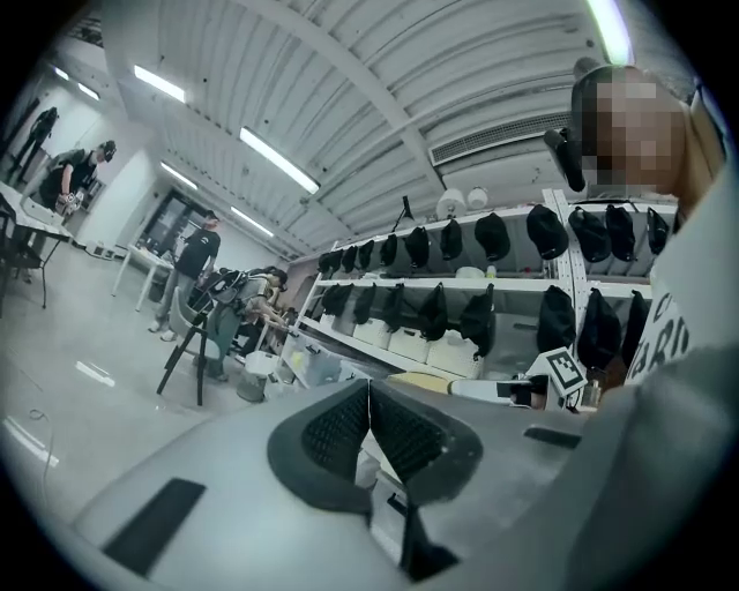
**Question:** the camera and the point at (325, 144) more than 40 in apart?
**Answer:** Yes.

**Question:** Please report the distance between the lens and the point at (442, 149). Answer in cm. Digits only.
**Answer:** 122.9

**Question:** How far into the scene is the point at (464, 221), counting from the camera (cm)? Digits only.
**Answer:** 89.4

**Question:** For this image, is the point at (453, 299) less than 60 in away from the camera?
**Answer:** Yes.

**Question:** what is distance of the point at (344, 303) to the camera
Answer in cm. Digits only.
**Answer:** 126.7

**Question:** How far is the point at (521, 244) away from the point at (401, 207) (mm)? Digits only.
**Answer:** 2032

